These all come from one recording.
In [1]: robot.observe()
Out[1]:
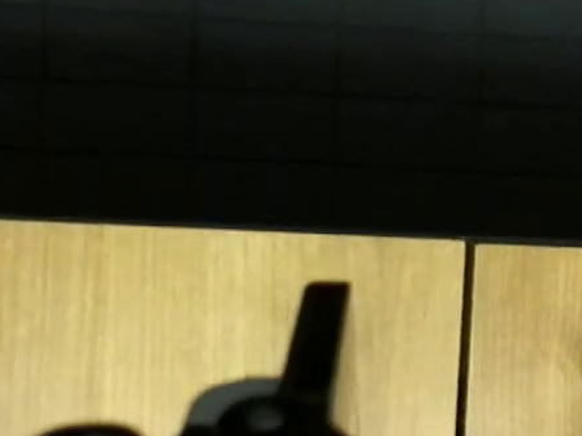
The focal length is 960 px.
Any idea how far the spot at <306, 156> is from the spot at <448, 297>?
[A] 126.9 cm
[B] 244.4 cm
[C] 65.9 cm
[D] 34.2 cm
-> D
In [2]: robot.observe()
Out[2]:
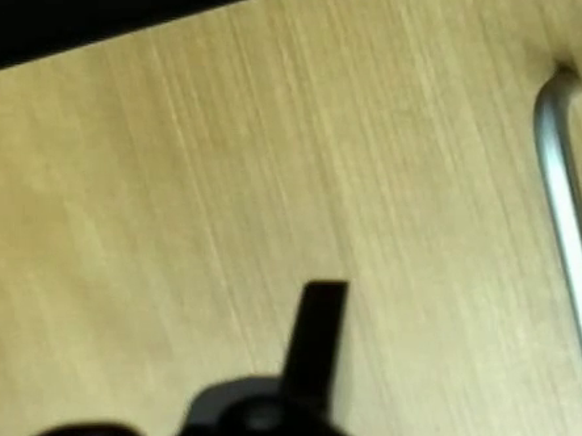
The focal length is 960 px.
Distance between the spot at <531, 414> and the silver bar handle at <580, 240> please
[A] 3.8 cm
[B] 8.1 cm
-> B
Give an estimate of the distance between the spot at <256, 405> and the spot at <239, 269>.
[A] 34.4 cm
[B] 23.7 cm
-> B
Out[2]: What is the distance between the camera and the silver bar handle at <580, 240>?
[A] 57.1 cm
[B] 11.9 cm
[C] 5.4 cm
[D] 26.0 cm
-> D
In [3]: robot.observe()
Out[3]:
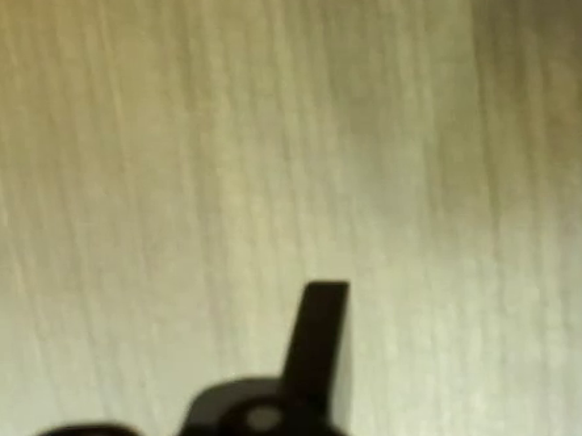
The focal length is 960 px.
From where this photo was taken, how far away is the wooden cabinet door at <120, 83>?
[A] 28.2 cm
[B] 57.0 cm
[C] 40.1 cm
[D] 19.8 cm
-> D
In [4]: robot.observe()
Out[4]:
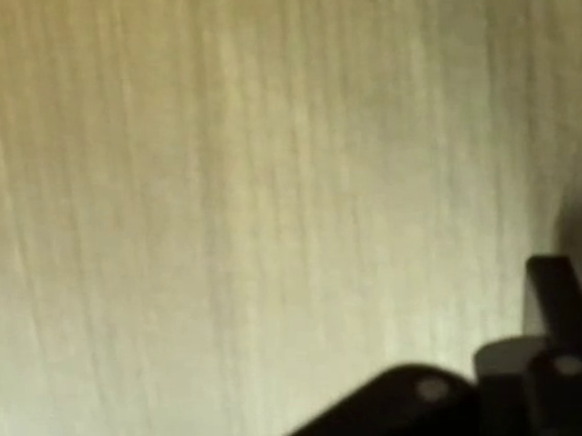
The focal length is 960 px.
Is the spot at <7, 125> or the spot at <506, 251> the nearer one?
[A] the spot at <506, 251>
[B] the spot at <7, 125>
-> A
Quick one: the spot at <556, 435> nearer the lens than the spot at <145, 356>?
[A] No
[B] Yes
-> B
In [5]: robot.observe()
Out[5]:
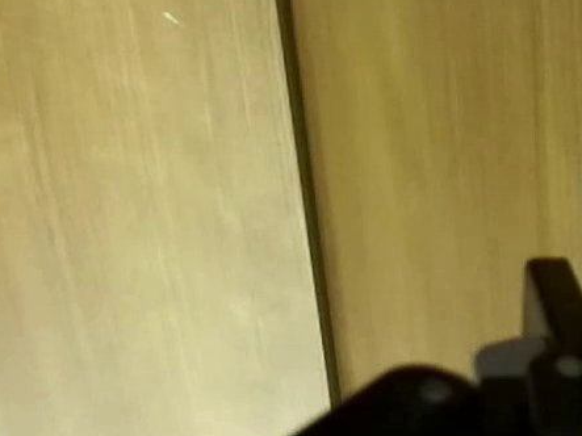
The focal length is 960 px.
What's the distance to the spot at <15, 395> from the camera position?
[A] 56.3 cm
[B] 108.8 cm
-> A
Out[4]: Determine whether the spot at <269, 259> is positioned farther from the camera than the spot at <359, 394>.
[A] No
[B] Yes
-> B
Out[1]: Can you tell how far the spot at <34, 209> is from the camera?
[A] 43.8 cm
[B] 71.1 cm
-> B
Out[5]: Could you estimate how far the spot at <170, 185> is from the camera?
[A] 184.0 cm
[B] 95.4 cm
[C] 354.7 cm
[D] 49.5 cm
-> D
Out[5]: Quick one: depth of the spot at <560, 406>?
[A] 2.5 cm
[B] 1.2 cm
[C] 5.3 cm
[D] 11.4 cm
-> D
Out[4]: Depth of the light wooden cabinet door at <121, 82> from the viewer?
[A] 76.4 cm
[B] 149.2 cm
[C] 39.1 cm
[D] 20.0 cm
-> D
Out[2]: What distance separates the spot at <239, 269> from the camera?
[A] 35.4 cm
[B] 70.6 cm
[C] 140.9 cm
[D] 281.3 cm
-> A
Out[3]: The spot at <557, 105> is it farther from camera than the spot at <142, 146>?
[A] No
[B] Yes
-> A
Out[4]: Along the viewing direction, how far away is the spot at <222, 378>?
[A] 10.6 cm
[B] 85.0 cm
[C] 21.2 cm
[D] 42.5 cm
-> C
